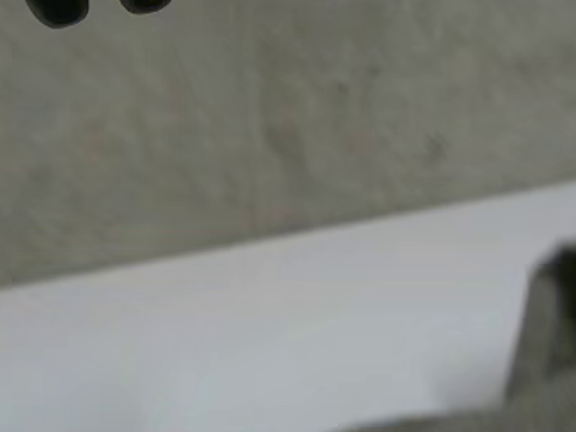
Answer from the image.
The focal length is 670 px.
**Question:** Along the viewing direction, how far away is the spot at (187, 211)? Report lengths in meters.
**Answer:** approximately 0.689 m

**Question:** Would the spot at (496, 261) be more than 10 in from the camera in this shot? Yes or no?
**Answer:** yes

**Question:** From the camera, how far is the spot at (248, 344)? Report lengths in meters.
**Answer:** approximately 0.546 m

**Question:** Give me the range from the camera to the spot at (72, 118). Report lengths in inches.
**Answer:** approximately 24.6 in

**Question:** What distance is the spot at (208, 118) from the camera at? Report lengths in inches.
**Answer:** approximately 26.1 in

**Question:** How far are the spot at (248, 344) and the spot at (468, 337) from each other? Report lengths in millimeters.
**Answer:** approximately 175 mm

